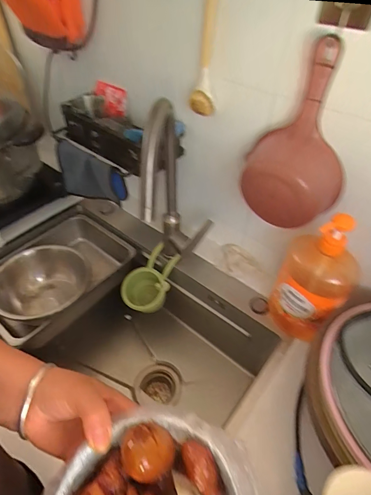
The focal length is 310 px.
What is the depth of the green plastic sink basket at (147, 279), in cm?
75.9
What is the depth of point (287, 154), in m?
0.43
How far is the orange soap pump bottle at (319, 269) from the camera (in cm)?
54.2
